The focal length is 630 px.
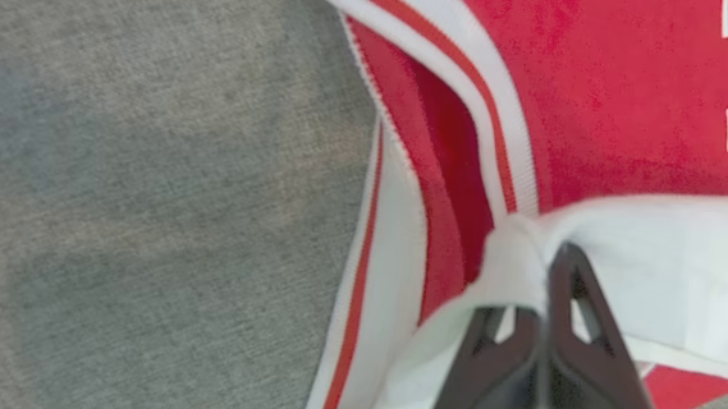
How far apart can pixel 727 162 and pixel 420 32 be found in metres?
0.101

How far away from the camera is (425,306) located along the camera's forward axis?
0.548 ft

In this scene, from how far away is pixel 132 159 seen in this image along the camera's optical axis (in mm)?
158

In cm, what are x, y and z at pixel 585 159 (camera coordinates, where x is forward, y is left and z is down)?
(16.3, -5.9, -1.3)

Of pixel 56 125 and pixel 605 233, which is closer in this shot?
pixel 605 233

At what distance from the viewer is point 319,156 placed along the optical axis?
16.1 centimetres

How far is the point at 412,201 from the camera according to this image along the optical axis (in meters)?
0.162

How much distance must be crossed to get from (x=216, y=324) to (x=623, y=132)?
0.118m

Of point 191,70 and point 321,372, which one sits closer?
point 191,70

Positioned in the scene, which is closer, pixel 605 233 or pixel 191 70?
pixel 605 233

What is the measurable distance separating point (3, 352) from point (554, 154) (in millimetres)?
141

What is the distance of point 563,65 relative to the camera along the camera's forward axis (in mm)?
157

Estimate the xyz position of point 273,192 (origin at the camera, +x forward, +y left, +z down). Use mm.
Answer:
(163, 21, -3)

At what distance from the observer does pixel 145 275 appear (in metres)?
0.165

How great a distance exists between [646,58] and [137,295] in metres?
0.142

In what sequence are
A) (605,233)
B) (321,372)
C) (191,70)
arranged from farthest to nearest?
(321,372) > (191,70) > (605,233)

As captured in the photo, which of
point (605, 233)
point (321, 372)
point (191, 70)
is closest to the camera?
point (605, 233)

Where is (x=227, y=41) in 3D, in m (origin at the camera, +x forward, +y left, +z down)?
(0.153, 0.030, -0.037)

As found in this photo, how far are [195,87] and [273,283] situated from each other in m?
0.050

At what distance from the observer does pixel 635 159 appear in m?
0.163

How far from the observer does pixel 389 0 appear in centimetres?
13.4

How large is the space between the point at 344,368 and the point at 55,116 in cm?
8.9

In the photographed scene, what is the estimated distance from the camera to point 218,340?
0.561ft
